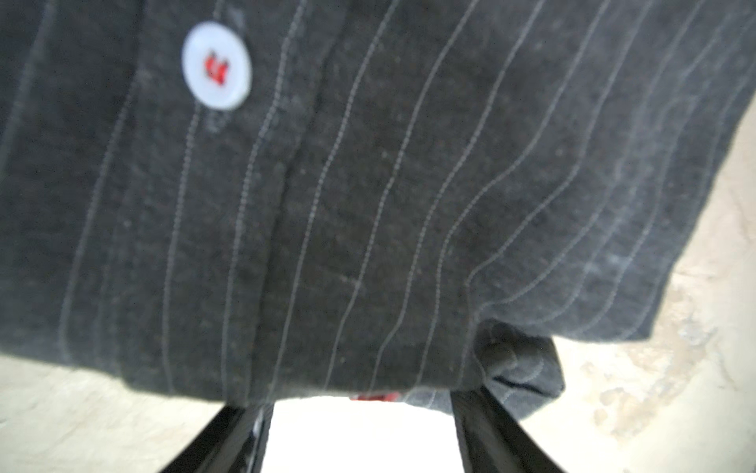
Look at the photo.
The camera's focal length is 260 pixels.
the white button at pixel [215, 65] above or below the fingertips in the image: above
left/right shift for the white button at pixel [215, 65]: left 2.3 centimetres
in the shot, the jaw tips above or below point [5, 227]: below
